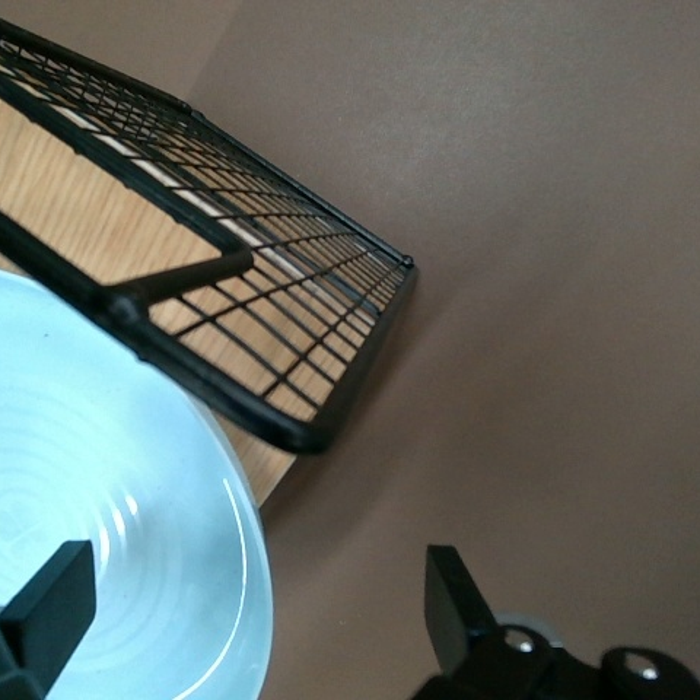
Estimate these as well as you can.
1. The plate seen at (2, 433): lateral and vertical shift needed to align the TCP? [millimetres]
The horizontal and vertical correction to target the plate seen at (2, 433) is 85 millimetres to the left and 32 millimetres up.
